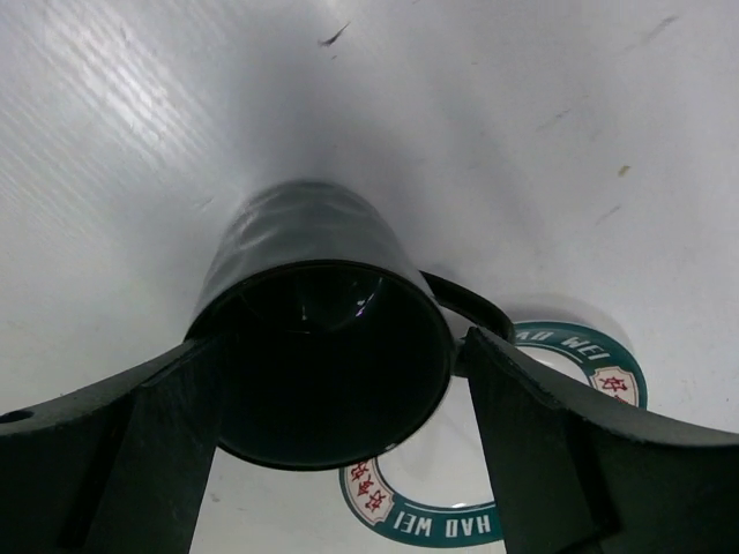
For alignment with the dark mug at column 303, row 247, the direction of travel is left.
